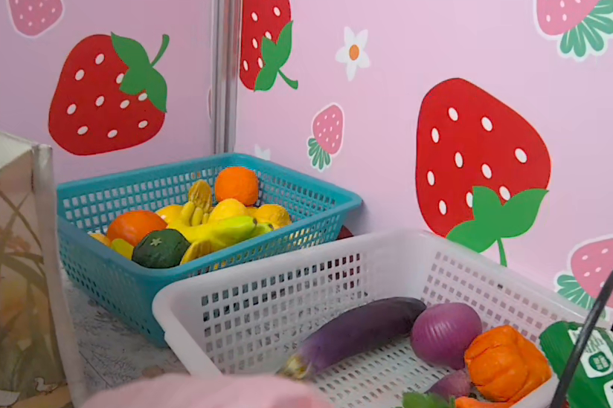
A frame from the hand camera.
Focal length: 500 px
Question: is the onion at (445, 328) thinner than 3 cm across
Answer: no

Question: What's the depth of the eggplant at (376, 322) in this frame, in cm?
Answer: 53.5 cm

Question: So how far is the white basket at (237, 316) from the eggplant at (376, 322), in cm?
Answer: 15.1 cm

